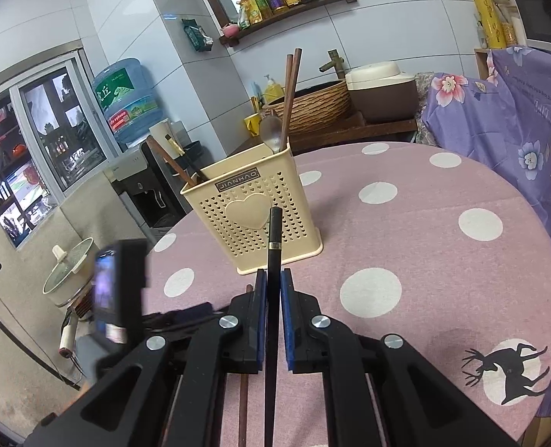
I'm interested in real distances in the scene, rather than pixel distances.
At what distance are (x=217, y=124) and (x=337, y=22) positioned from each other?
2.553 ft

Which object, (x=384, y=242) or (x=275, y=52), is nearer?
(x=384, y=242)

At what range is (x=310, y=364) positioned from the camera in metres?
0.067

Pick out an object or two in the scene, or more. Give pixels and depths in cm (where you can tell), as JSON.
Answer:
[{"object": "pink polka-dot cloth", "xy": [426, 260], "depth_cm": 23.9}, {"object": "blue water jug", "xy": [127, 99]}, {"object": "brass tap", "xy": [332, 63], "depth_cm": 86.4}, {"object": "dark wooden wall shelf", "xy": [292, 11]}, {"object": "heart", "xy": [251, 218], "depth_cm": 29.1}, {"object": "grey dispenser", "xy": [138, 187], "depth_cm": 96.6}]

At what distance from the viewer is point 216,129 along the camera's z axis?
982 millimetres

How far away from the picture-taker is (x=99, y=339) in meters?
0.118

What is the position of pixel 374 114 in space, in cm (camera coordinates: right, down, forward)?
(31.7, -34.4, 64.8)

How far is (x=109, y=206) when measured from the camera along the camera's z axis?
962 mm

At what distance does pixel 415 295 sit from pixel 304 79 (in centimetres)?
116.9

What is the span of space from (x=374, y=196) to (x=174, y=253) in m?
0.427

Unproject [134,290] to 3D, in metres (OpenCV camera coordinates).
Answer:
(-0.103, 0.050, 0.145)

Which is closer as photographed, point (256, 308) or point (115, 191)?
point (256, 308)

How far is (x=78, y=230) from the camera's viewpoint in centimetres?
80.4

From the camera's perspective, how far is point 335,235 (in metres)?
0.343

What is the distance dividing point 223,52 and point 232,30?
153 millimetres

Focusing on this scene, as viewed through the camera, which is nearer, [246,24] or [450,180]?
[450,180]

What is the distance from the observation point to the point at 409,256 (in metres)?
0.256

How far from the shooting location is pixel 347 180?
454 mm
